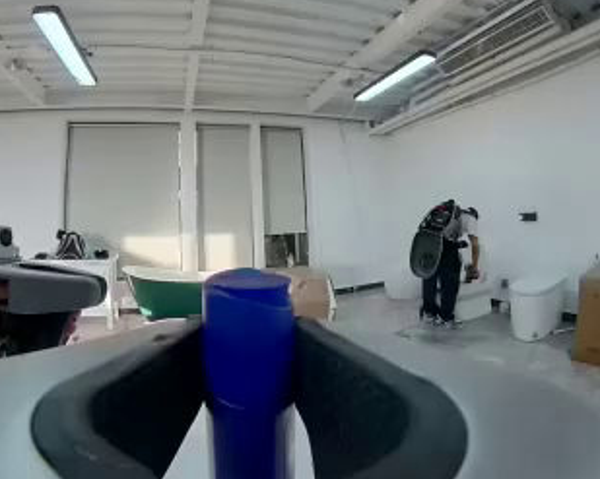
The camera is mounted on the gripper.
distance the spot at pixel column 173, row 231 and the person at column 449, row 258
Give it in m. Answer: Estimated: 3.25 meters.
Given 4 meters, is the person at column 449, row 258 nearer the camera than that? Answer: yes
Is it more than 0.4 meters from the camera to the spot at pixel column 24, row 309? Answer: no
Next, the distance between the spot at pixel column 45, row 88 and the spot at pixel column 166, row 237. Give it in m. Answer: Around 2.51 meters.
The spot at pixel column 268, row 161 is how far from the camera (m)? Answer: 4.19 meters from the camera.
How far is it from the spot at pixel column 268, row 161 over to the spot at pixel column 274, row 76 (m)? Answer: About 1.33 meters apart.
